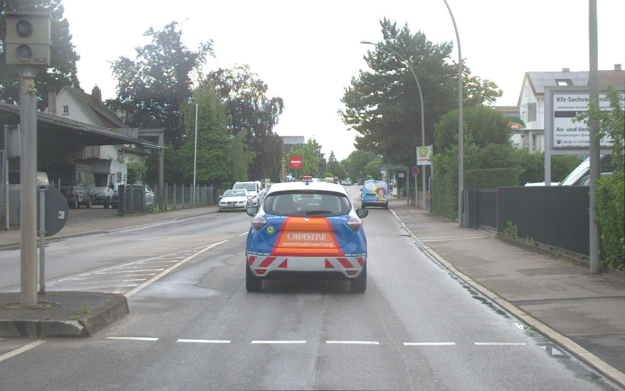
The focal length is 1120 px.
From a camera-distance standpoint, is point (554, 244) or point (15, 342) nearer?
point (15, 342)

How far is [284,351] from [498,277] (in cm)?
912

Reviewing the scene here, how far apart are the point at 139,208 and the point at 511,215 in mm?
28191

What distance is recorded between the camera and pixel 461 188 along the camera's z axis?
145 feet

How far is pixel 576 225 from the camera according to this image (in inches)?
822

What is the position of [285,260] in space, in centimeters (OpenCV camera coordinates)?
(-32, 91, 1474)

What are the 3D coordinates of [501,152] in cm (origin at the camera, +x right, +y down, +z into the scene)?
(753, -153, 4407)

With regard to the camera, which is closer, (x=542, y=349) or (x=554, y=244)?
(x=542, y=349)

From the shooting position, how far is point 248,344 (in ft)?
35.8

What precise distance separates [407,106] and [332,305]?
62.0 meters

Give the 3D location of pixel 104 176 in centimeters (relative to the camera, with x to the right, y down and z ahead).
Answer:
(-1165, -83, 6311)

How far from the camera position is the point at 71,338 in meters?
10.5

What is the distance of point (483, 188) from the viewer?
4361 centimetres

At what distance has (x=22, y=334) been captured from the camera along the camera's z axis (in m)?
10.5

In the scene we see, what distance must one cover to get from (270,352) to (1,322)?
2697mm

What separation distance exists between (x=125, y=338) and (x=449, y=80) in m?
69.0

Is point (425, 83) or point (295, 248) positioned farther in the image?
point (425, 83)

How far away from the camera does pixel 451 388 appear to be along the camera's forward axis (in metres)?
8.58

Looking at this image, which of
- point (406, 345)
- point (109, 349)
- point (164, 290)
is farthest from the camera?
point (164, 290)

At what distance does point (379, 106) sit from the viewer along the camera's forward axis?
75851 millimetres

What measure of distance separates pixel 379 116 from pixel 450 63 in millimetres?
6929

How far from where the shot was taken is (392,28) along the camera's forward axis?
76834 millimetres

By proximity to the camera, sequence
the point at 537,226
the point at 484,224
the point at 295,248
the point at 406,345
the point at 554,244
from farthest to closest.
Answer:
1. the point at 484,224
2. the point at 537,226
3. the point at 554,244
4. the point at 295,248
5. the point at 406,345
